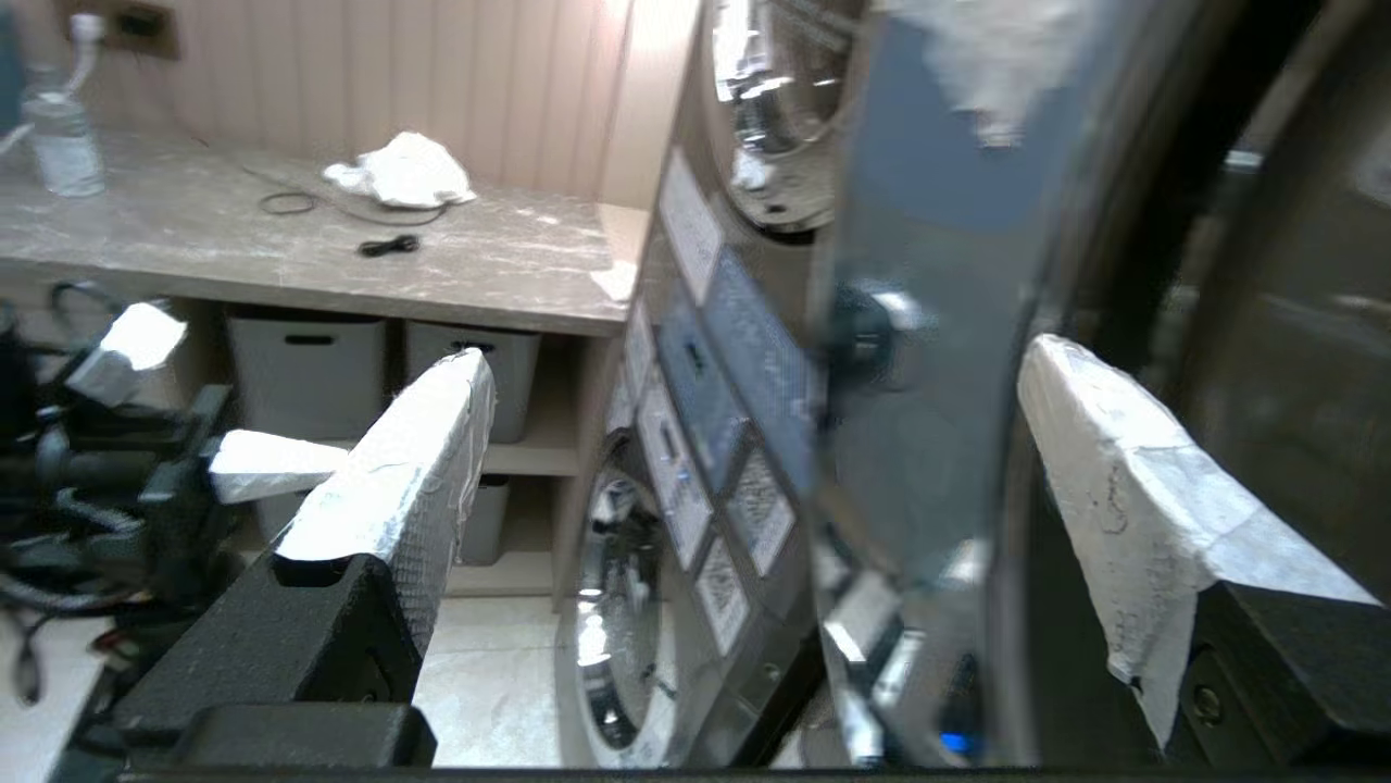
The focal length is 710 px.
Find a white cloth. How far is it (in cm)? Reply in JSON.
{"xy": [408, 175], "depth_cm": 140.0}
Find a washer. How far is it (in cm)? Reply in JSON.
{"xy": [688, 650], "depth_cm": 82.7}
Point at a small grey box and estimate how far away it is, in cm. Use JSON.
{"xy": [311, 355], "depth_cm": 125.3}
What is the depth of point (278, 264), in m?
1.143
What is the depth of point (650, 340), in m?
0.982
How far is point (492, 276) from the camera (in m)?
1.280
